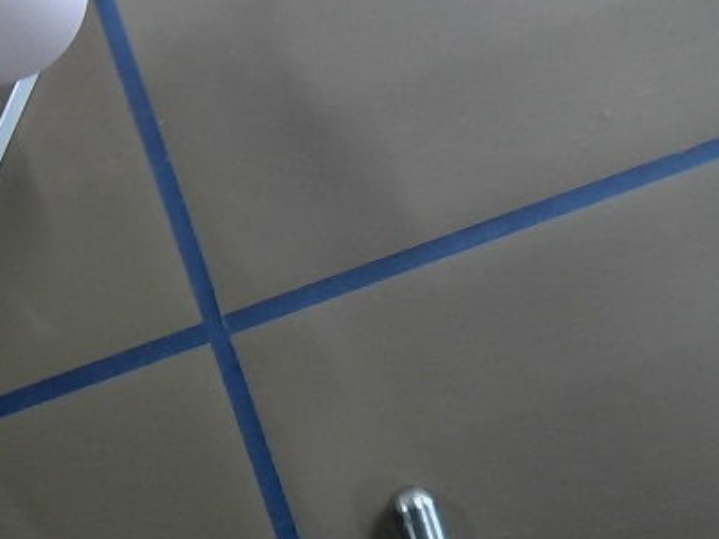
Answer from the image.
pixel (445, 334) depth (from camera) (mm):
391
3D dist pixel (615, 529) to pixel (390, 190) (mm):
186
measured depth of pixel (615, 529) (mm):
383
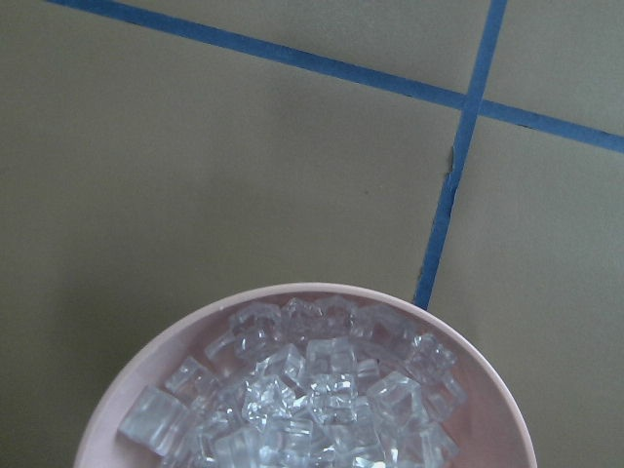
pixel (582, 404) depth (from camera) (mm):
295
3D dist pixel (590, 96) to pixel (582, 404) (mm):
200
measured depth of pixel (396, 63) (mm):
279
